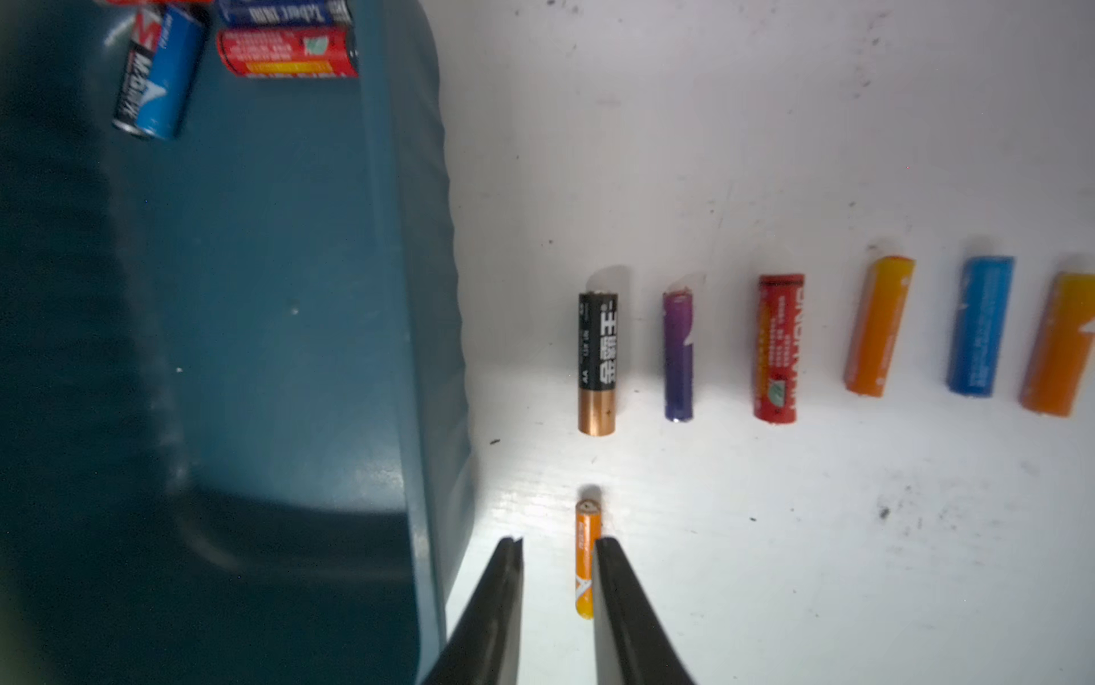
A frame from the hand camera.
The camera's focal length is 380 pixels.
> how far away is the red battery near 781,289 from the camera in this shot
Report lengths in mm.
Depth: 123 millimetres.
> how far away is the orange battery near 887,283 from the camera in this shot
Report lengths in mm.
Depth: 122 millimetres.
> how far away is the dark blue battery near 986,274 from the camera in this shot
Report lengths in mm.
Depth: 119 millimetres.
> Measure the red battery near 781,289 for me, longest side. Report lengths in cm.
4.6 centimetres end to end.
